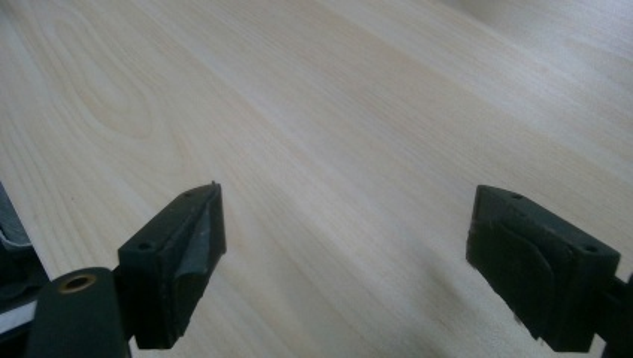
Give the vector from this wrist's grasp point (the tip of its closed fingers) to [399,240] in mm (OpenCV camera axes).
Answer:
(24, 18, 15)

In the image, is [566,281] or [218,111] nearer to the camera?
[566,281]

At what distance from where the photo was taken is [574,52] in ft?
0.554

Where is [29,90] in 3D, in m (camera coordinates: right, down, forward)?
(-0.160, -0.050, 0.180)

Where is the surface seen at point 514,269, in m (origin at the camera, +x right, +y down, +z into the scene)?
(0.047, 0.021, 0.076)

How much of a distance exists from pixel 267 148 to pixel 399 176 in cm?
6.1

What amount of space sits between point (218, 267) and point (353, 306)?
5.4 cm

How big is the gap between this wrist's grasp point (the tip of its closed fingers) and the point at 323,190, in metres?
0.028

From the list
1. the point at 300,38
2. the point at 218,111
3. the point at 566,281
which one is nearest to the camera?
the point at 566,281

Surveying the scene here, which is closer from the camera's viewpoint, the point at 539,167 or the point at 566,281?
the point at 566,281

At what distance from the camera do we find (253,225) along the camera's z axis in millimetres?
134

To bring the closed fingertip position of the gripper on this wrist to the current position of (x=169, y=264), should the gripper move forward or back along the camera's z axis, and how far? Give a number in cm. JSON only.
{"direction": "back", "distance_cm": 4.7}

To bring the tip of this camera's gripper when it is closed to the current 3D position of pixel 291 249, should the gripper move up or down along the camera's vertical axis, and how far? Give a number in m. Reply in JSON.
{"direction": "down", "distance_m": 0.022}

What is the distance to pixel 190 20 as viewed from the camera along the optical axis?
7.89 inches

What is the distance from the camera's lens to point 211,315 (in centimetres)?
11.8

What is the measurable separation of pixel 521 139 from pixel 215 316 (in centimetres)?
14.9

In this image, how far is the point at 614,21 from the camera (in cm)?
17.8

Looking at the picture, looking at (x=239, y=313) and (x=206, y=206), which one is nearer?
(x=206, y=206)

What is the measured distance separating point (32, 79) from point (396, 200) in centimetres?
21.2

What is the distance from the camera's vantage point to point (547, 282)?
0.220ft

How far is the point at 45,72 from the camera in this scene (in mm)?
186

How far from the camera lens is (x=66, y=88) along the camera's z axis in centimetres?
17.9

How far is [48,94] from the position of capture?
178 mm

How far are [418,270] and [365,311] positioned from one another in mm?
25

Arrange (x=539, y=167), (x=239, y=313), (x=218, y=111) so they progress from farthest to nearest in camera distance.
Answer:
(x=218, y=111)
(x=539, y=167)
(x=239, y=313)

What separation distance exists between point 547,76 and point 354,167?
0.111 m

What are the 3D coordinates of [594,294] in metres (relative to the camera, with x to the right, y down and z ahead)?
(0.054, 0.022, 0.062)
